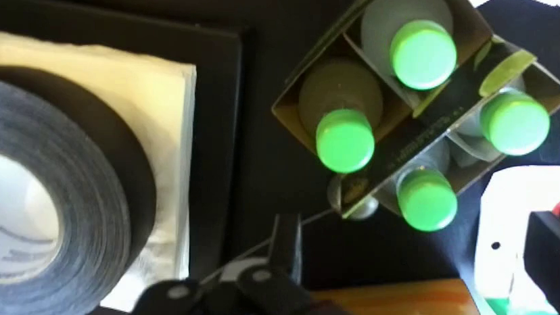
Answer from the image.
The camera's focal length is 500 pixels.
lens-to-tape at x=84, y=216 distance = 11.1 inches
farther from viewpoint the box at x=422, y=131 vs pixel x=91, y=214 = Pixel x=91, y=214
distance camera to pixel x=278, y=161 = 15.7 inches
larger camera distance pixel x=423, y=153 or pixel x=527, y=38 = Pixel x=527, y=38
